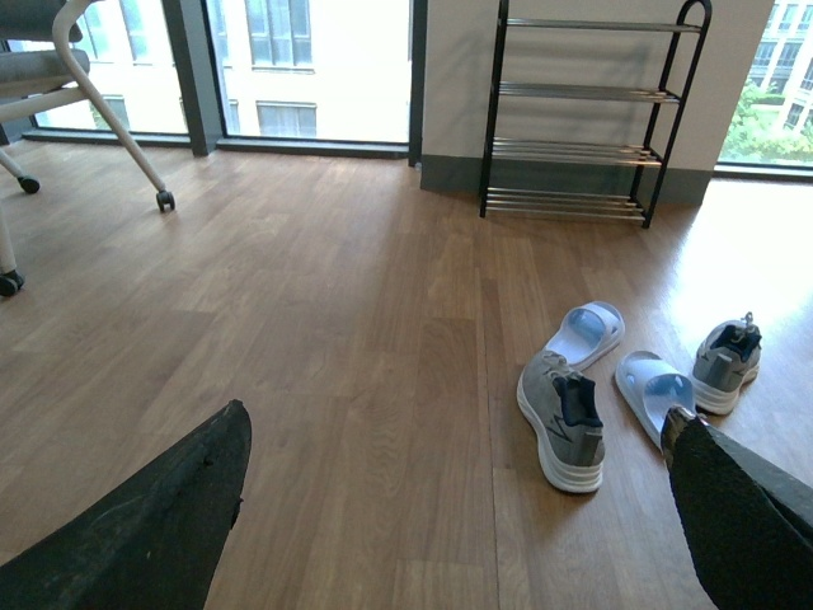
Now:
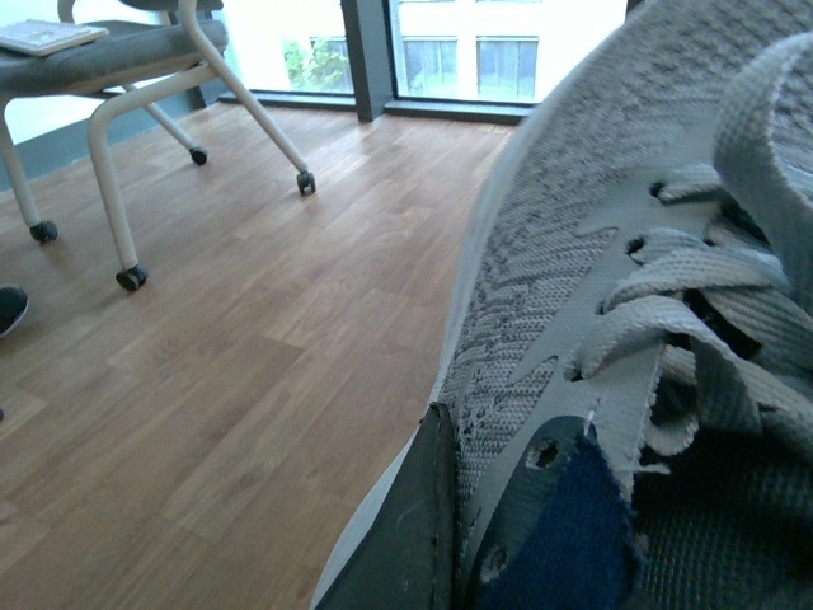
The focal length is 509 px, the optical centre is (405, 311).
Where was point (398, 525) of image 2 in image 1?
on the gripper
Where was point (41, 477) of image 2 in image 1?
out of view
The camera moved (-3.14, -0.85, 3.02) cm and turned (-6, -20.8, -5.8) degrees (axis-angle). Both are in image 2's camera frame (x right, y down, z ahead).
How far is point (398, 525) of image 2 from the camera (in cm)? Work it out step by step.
Same point in image 1: it moves with the camera, so can't triangulate
Estimated depth ≈ 7.1 cm
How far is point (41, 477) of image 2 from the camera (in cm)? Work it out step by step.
Same point in image 1: out of view, so can't triangulate
Estimated depth ≈ 76.4 cm
